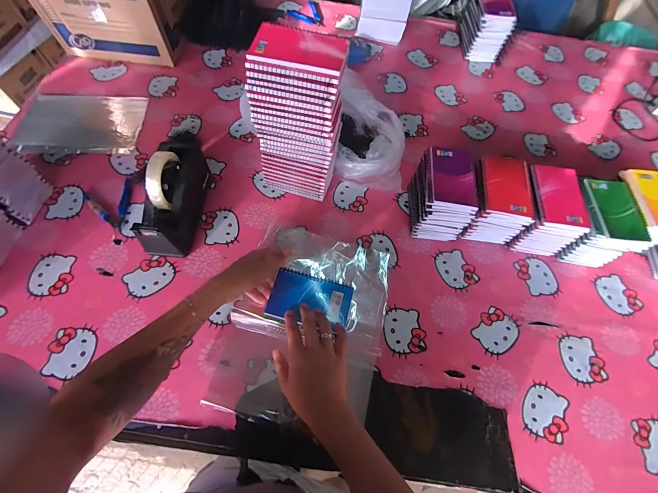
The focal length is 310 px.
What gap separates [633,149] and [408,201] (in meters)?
0.651

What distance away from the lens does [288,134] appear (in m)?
0.532

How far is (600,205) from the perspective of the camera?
592 mm

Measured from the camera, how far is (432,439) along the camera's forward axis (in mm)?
489

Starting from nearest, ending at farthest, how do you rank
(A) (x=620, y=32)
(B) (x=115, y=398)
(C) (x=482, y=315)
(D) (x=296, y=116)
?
(B) (x=115, y=398) → (D) (x=296, y=116) → (C) (x=482, y=315) → (A) (x=620, y=32)

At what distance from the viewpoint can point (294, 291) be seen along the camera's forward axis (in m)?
0.518

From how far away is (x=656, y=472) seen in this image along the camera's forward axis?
0.491m

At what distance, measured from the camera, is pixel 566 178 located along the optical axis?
0.596 metres

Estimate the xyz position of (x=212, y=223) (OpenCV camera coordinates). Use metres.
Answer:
(-0.237, -0.047, 0.635)

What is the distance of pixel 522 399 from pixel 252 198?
623 millimetres

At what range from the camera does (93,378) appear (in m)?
0.342

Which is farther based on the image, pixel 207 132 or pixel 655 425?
pixel 207 132

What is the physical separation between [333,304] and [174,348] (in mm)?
237

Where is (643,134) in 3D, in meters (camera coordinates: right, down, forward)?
(0.841, -0.300, 0.837)

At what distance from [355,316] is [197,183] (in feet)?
1.296

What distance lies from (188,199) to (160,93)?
1.327ft

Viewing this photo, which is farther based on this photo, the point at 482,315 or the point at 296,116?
the point at 482,315

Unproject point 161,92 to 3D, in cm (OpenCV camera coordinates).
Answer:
(-42.7, -39.3, 79.8)

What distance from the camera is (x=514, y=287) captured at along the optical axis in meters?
0.612

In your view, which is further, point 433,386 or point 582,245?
point 582,245

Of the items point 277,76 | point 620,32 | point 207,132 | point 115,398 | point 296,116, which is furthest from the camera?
point 620,32

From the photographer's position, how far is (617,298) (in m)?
0.618

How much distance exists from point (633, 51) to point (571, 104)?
41.3 cm
